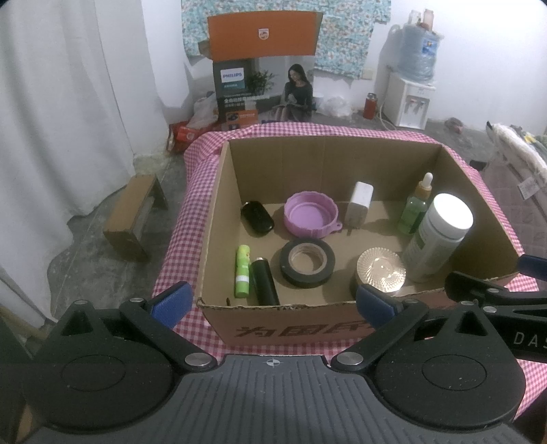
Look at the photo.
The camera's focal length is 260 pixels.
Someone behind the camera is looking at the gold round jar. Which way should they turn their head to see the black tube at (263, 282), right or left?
left
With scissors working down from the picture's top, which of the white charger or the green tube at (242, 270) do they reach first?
the white charger
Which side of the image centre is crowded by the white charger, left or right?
right
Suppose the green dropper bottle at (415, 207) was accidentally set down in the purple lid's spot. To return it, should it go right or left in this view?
right
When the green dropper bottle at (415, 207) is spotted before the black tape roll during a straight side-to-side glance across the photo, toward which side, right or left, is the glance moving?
left
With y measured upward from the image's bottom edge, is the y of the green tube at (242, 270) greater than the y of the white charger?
no
